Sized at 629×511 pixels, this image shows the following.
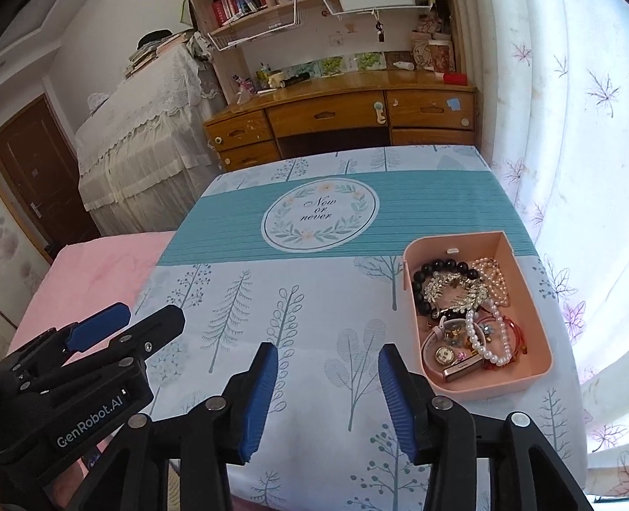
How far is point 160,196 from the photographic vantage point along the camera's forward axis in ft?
4.67

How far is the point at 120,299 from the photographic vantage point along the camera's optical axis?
68.6 cm

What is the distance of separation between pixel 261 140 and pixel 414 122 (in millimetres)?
668

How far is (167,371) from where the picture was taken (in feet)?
1.03

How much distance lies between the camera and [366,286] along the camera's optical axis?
0.33 m

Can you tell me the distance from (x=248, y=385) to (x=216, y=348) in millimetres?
270

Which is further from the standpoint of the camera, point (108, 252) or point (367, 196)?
point (108, 252)

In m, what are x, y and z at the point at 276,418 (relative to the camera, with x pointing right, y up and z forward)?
(-0.041, -0.165, 0.240)

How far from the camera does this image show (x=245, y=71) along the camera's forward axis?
52.79 inches

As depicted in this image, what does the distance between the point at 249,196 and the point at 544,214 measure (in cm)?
60.4

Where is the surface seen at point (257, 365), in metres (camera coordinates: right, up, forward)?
(-0.022, -0.041, 0.095)

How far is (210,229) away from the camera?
1.727 ft

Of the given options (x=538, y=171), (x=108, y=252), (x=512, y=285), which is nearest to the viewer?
(x=512, y=285)

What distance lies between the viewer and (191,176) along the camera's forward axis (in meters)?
1.28

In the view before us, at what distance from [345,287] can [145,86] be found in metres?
1.66

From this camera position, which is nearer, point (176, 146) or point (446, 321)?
point (446, 321)

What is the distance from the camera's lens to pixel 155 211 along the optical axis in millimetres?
1525

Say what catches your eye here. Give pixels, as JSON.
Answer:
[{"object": "white leaf-print curtain", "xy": [583, 156]}]
